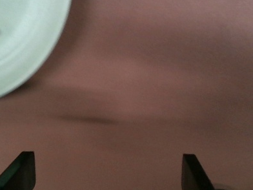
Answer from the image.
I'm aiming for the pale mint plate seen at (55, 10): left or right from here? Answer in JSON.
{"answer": "left"}
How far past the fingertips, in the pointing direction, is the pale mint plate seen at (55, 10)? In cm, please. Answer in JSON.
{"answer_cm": 1.1}
